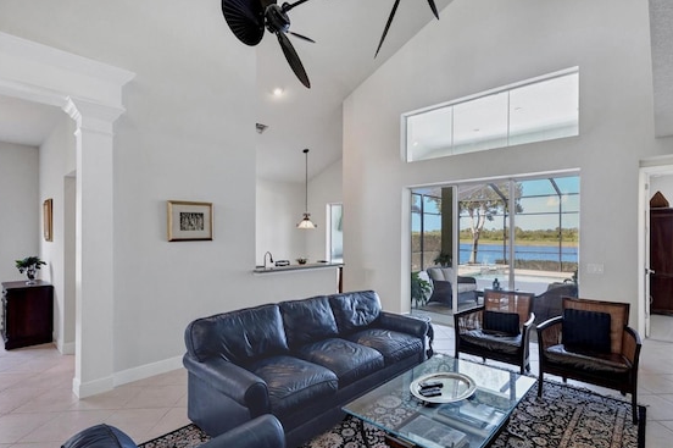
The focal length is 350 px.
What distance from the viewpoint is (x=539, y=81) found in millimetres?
4833

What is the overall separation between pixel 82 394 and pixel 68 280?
5.65 feet

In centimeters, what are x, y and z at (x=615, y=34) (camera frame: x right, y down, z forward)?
(336, -227, 416)

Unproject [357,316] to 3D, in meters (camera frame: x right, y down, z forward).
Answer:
(0.24, 1.00, 3.73)

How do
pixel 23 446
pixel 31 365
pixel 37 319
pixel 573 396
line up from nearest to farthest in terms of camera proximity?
1. pixel 23 446
2. pixel 573 396
3. pixel 31 365
4. pixel 37 319

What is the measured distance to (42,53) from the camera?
316 centimetres

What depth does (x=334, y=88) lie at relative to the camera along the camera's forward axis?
21.9ft

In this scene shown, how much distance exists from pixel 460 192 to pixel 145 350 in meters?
4.89

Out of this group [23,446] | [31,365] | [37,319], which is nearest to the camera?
[23,446]

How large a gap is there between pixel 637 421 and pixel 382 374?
1.97 meters

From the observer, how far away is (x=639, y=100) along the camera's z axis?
13.1 feet

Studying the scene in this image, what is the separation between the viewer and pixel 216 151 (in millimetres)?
4375

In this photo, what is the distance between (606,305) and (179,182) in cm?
452

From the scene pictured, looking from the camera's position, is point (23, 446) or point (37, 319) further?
point (37, 319)

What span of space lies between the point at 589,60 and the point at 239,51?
4403mm

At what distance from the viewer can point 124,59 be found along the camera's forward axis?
12.2 feet

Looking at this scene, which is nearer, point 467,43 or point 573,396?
point 573,396

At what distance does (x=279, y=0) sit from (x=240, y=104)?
141 cm

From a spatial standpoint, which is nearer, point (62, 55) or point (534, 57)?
point (62, 55)

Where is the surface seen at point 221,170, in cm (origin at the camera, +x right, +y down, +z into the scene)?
(-140, -65, 441)

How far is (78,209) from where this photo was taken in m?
3.38

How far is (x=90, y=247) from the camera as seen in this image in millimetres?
3391

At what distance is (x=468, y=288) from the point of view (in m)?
5.65
